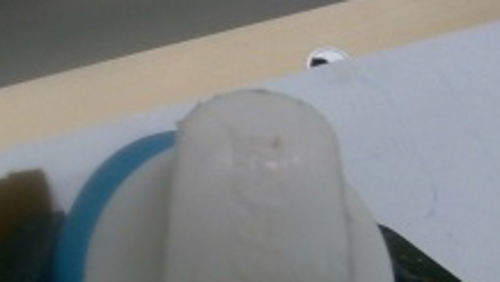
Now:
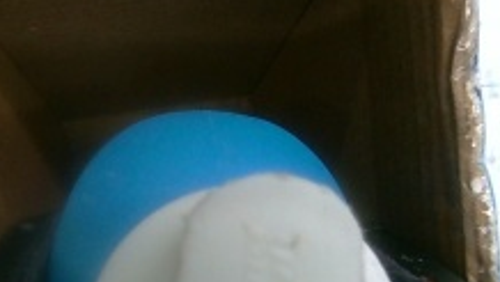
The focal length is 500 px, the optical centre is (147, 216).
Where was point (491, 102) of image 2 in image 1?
out of view
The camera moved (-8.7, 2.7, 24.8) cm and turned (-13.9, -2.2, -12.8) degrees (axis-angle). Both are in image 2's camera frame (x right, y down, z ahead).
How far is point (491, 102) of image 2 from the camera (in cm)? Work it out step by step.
Match in image 1: out of view, so can't triangulate
Estimated depth: about 24.6 cm
